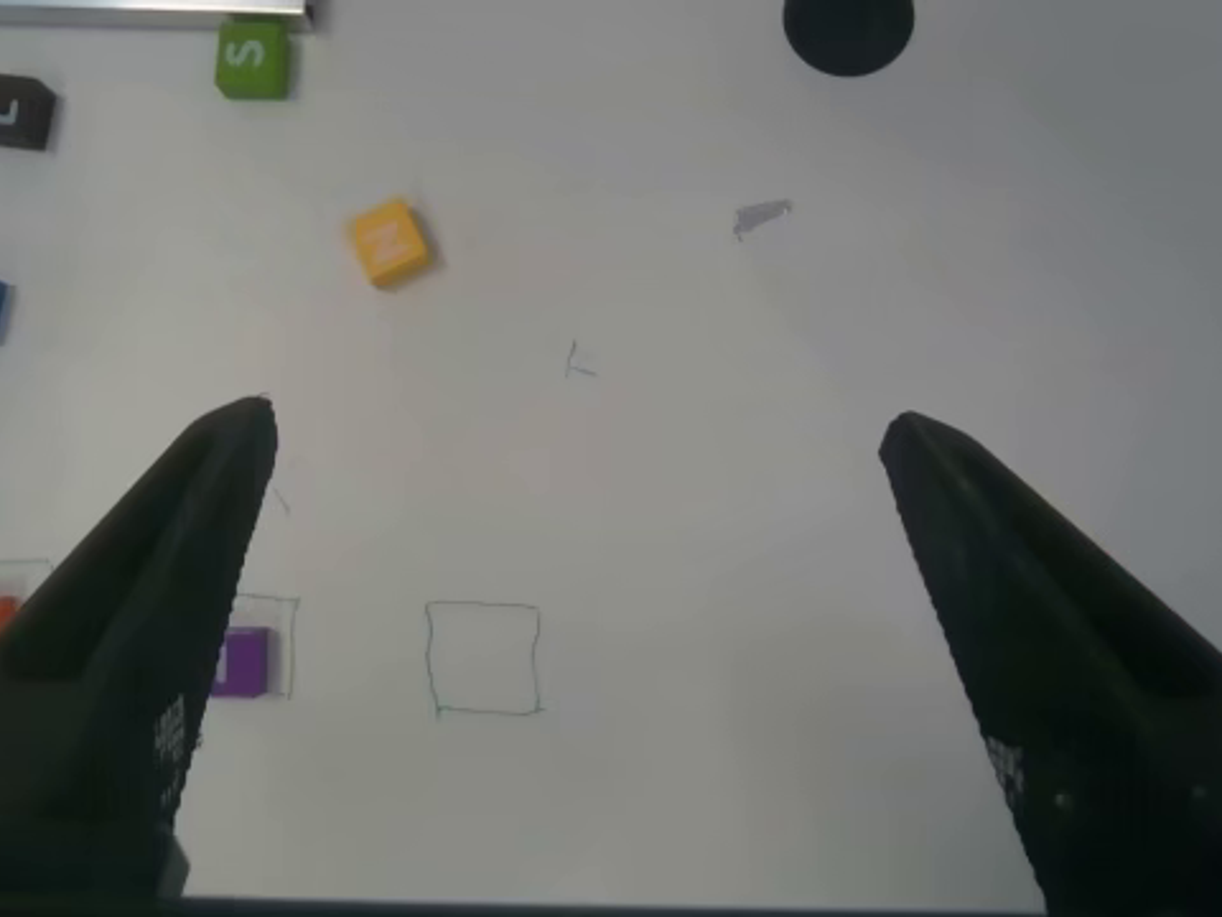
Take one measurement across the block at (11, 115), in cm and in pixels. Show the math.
Actual size ≈ 3.3 cm
Edge pixels: (7, 147), (17, 76)
Size in the image = sqrt((17 - 7)^2 + (147 - 76)^2) = 72 px
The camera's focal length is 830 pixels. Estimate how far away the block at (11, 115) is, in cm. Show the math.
Depth = focal length * actual size / size in the image = 830 * 3.3 / 72 = 38.0 cm
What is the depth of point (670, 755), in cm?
35.6
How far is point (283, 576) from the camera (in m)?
0.37
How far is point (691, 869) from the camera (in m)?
0.35
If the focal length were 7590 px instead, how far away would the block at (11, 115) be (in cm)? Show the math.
Depth = focal length * actual size / size in the image = 7590 * 3.3 / 72 = 347.9 cm
